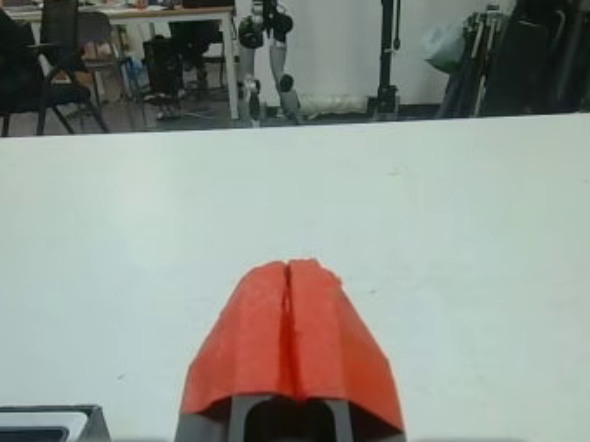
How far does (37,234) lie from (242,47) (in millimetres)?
3029

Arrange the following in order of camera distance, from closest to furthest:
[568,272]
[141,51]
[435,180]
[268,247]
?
1. [568,272]
2. [268,247]
3. [435,180]
4. [141,51]

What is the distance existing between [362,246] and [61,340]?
203 mm

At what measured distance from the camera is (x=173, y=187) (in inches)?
19.92

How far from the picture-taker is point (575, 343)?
253 mm

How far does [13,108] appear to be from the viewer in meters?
2.690

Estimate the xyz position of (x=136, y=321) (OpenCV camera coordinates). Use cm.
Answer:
(-9.0, 5.7, 29.0)

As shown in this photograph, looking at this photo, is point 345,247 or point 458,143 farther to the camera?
point 458,143

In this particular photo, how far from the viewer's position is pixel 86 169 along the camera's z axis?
572mm

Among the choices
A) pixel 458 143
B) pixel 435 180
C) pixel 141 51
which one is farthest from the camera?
pixel 141 51

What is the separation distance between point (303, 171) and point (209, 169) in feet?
0.319

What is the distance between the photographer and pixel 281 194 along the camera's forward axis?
0.475m

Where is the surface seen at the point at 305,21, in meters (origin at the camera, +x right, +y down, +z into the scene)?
(0.062, -1.202, 3.501)

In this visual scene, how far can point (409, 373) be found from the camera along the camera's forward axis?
9.32 inches

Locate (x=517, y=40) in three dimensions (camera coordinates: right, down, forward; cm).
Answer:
(77.6, -61.4, 197.8)

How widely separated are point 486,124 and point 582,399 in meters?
0.505

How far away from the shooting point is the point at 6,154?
657 mm

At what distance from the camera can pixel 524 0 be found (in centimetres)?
189.1

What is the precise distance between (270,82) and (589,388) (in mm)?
3326

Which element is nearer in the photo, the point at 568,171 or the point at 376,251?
the point at 376,251

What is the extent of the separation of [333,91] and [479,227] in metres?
3.322

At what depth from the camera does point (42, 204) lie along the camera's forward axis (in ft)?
1.573

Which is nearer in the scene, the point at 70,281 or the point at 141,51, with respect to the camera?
the point at 70,281
